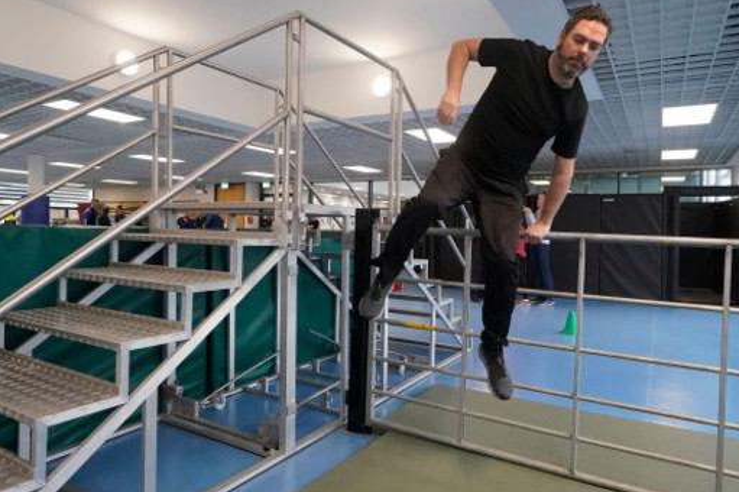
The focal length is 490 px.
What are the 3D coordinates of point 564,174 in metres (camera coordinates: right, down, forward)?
(0.95, -0.35, 2.39)

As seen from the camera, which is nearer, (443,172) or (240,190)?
(443,172)

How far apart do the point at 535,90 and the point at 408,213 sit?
809 mm

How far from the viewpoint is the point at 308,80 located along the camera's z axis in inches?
283

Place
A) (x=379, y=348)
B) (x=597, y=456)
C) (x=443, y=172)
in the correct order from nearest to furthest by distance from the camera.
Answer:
1. (x=443, y=172)
2. (x=597, y=456)
3. (x=379, y=348)

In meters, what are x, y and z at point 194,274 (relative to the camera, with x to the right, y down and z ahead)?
(-0.92, 0.15, 2.63)

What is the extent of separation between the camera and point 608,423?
10.9 ft

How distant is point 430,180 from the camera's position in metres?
2.45

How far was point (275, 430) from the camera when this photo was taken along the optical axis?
2888 millimetres

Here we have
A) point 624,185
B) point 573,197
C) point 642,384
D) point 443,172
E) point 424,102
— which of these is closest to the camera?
point 443,172

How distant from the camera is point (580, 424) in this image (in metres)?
3.27

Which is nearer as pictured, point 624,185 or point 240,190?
point 624,185

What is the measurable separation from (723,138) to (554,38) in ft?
21.4

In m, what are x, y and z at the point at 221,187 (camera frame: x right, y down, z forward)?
(-5.76, -2.31, 19.31)

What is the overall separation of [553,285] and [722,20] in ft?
19.5

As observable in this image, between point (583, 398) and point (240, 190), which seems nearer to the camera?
point (583, 398)

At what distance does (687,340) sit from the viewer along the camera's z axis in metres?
5.79

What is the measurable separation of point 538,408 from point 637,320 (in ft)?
14.1

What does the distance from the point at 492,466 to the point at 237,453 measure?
1434 millimetres

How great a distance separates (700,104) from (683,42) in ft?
9.25

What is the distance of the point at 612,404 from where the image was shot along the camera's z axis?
2391 millimetres

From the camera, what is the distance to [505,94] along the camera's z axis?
227 centimetres

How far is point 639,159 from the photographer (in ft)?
38.5
